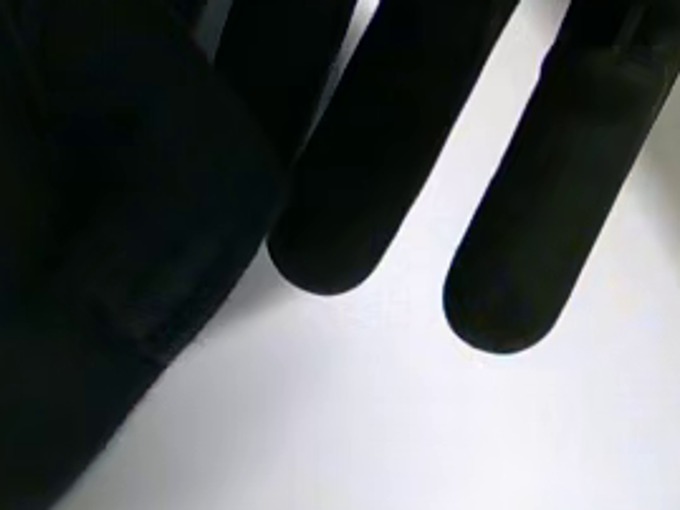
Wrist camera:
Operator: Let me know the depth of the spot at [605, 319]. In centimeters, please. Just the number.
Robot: 48.7
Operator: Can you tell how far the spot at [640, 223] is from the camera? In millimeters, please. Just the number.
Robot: 565
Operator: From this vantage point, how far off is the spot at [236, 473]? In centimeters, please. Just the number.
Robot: 28.7
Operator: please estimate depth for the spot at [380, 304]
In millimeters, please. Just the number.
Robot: 371
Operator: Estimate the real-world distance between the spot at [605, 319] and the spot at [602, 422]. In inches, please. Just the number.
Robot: 2.5
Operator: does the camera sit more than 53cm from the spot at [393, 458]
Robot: No
